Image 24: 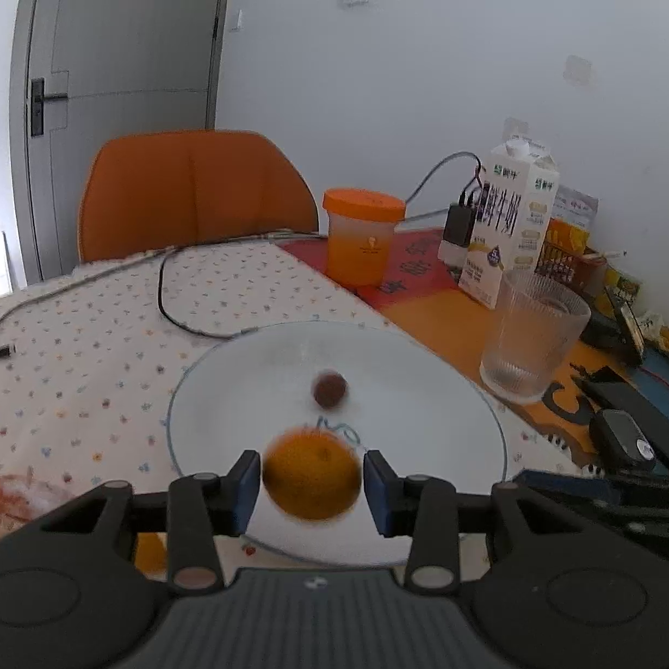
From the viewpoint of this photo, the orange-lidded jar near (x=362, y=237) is 455 mm away.
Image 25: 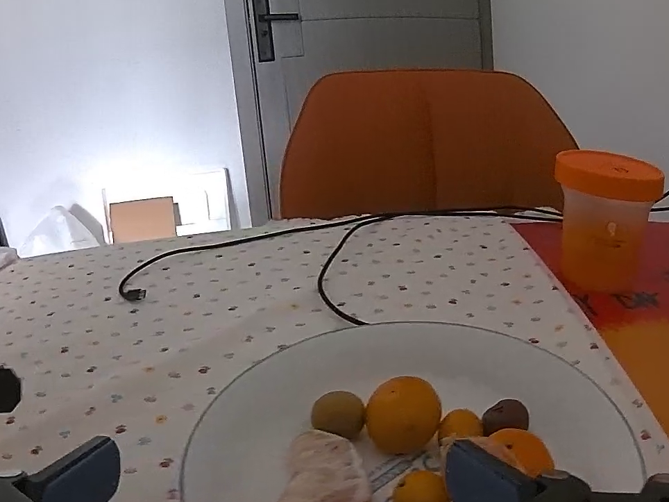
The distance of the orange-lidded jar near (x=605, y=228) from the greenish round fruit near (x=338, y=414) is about 280 mm.
